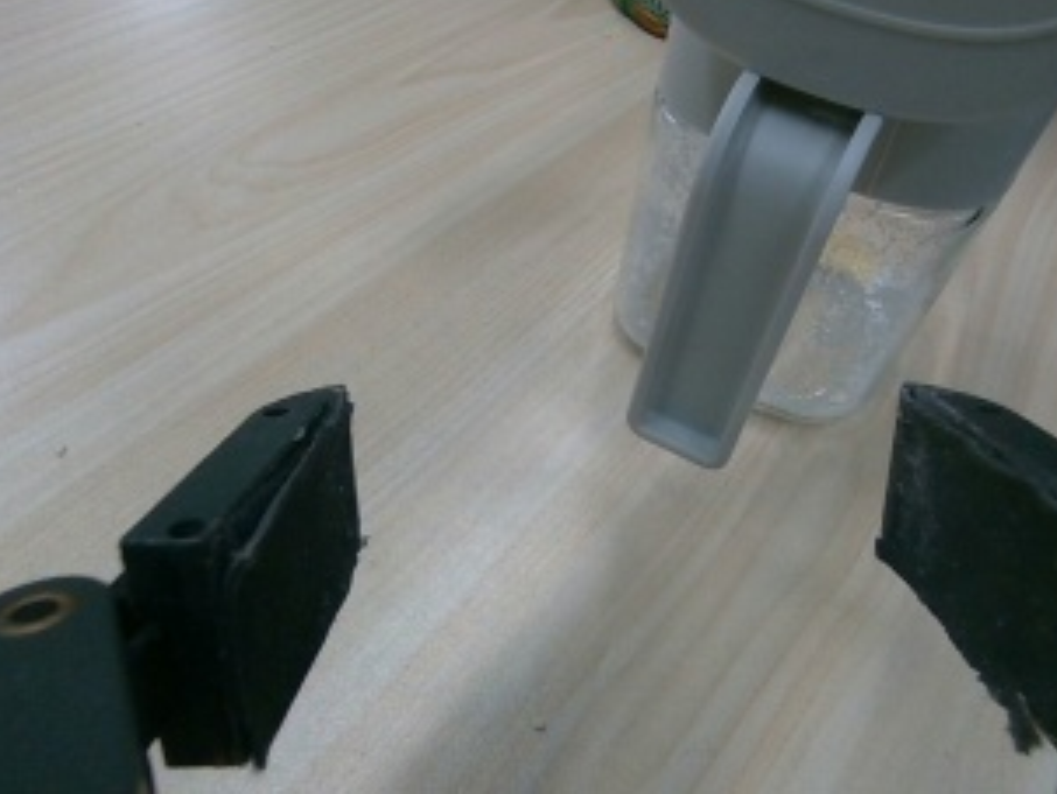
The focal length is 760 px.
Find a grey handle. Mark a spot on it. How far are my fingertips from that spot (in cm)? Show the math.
Where the fingertips would meet: pixel (632, 418), depth ≈ 11.2 cm
Grey handle: pixel (789, 148), depth ≈ 11.5 cm
Forward = object depth - fingertip depth = 11.5 - 11.2 = 0.3 cm
Right of the fingertips ≈ 2.4 cm
Down from the fingertips ≈ -4.1 cm
Straight-line distance = √(forward² + right² + down²) = √(0.3² + 2.4² + (-4.1)²) = 4.8 cm
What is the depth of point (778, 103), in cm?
11.6
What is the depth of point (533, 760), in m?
0.13
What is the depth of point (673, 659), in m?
0.15
